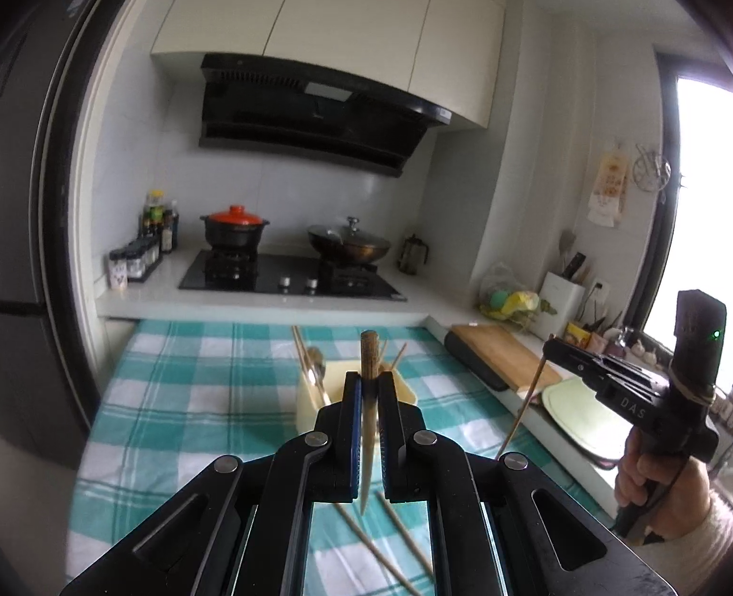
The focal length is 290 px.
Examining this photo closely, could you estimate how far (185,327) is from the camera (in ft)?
2.114

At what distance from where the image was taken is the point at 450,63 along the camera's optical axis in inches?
31.92

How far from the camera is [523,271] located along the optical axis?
1.046 meters

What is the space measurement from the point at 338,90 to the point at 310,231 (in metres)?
0.519

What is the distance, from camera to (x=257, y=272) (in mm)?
955

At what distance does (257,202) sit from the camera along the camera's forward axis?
1.147 metres

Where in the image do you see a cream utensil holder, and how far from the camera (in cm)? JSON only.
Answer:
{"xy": [305, 402], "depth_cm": 40.9}

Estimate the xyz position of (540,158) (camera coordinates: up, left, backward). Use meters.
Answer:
(0.572, -0.702, -0.942)

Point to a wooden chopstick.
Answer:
(368, 372)

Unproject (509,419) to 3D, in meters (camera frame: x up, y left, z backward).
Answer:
(-0.285, -0.339, -0.595)

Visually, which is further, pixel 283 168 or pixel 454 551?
pixel 283 168

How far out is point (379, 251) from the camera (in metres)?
1.043

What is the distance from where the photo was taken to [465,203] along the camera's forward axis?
44.05 inches

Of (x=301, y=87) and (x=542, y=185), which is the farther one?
(x=542, y=185)

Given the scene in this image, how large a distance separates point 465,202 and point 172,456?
124.2 cm

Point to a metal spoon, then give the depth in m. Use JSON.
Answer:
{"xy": [314, 362], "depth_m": 0.442}

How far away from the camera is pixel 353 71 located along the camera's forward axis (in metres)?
0.735

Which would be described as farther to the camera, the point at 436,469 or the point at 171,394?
the point at 171,394

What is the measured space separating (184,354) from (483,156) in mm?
1204

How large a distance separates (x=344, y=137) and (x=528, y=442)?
3.852 ft
